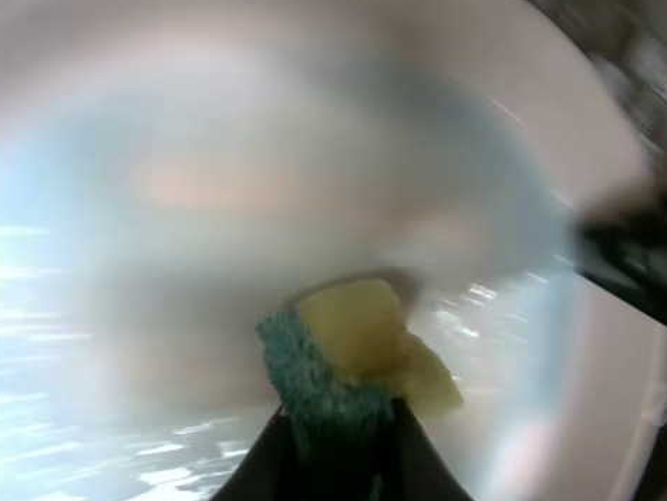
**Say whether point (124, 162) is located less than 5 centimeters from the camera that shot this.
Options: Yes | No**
No

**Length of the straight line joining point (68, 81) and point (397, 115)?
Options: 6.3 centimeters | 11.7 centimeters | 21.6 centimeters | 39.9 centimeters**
6.3 centimeters

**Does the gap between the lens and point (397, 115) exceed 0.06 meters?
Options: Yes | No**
Yes

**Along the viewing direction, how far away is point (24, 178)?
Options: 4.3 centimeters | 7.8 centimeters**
7.8 centimeters

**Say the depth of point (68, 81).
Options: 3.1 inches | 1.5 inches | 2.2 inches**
3.1 inches

